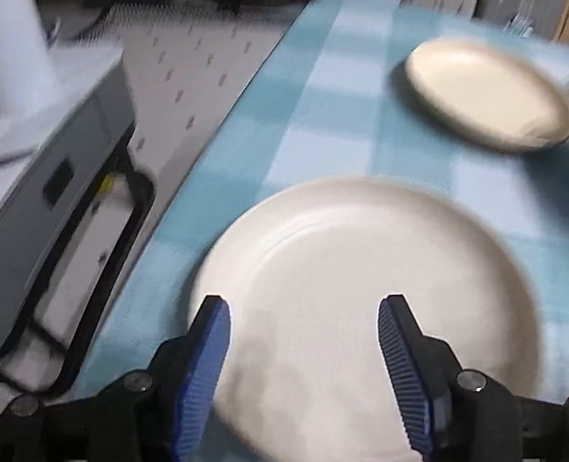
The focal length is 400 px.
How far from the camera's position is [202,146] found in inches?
37.93

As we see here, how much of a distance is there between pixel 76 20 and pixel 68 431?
2.08 metres

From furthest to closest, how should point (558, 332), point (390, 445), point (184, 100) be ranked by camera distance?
point (184, 100) > point (558, 332) > point (390, 445)

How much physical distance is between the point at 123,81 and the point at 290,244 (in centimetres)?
55.6

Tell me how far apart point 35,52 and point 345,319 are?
592 millimetres

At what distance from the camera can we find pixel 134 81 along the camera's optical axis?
3.840 ft

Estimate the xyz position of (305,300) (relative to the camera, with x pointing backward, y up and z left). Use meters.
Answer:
(-0.229, -0.040, -0.012)

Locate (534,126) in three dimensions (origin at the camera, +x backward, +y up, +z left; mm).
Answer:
(-345, 105, -259)

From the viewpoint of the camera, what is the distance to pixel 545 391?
0.19 metres

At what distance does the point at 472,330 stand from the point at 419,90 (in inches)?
9.21

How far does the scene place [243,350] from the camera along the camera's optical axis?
0.21 metres

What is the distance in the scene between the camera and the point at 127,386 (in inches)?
2.96

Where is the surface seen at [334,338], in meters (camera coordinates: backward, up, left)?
(-0.216, -0.060, -0.028)

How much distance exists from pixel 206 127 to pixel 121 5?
1.16 m

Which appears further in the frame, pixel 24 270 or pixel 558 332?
pixel 24 270

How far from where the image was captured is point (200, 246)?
259mm

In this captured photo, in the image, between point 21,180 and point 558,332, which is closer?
point 558,332

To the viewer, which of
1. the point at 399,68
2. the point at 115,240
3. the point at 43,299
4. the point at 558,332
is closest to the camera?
the point at 558,332

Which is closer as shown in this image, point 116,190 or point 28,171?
point 28,171

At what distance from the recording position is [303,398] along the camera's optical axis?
0.644ft

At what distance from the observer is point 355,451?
6.99 inches

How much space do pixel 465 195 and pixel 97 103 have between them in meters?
0.56

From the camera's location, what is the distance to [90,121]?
0.57 meters
